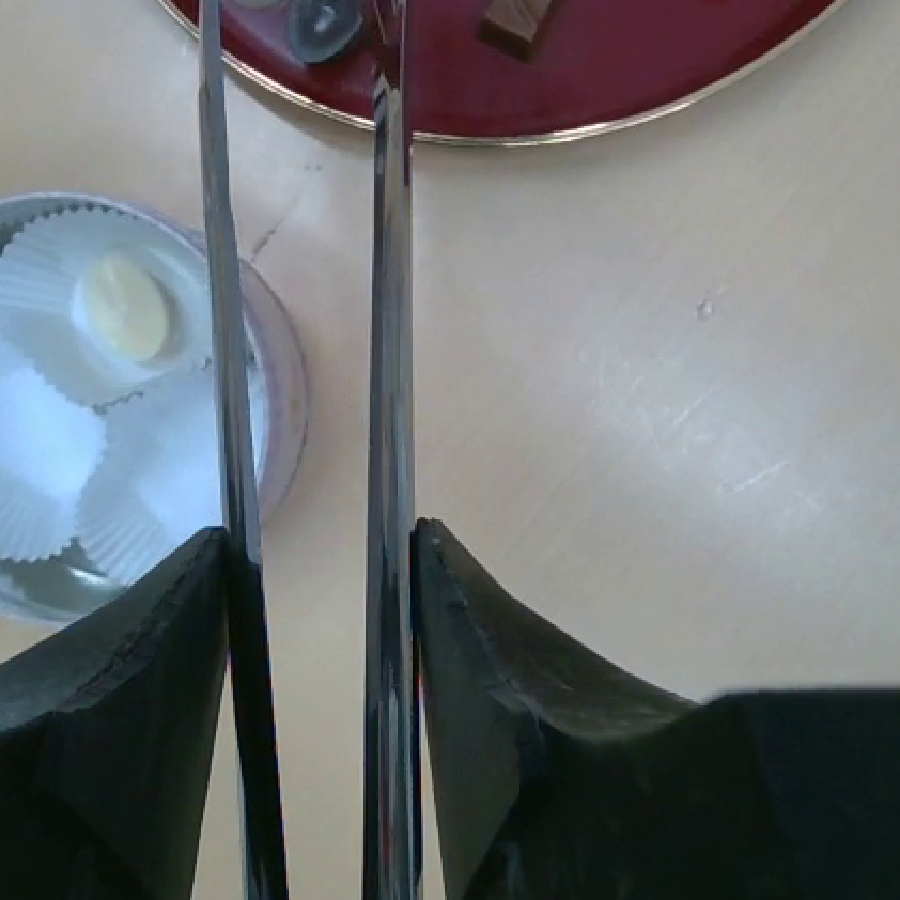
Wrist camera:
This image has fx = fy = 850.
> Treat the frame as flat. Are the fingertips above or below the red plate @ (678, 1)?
Below.
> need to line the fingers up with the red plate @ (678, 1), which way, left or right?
Right.
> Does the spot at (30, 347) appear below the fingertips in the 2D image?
No.
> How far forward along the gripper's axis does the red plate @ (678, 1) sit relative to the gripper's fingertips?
7.9 in.
